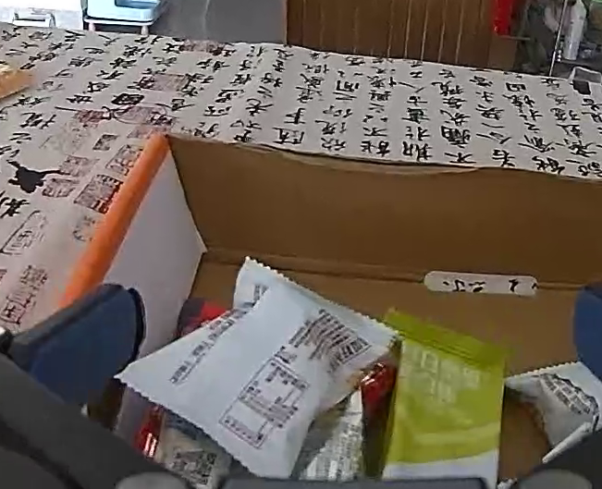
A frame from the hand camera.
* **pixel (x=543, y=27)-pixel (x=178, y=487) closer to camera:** Pixel (x=178, y=487)
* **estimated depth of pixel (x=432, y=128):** 49.2 centimetres
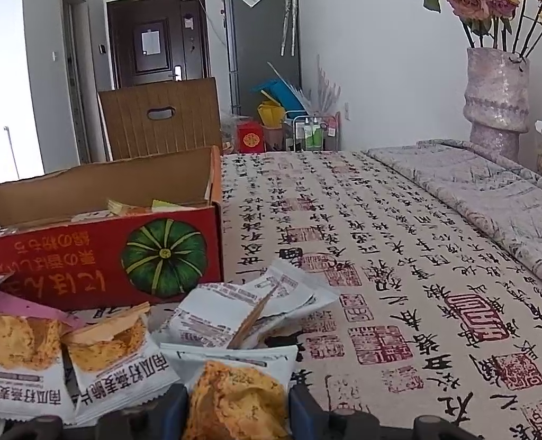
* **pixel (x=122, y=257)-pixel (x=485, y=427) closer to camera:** Pixel (x=485, y=427)
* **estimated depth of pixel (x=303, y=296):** 23.8 centimetres
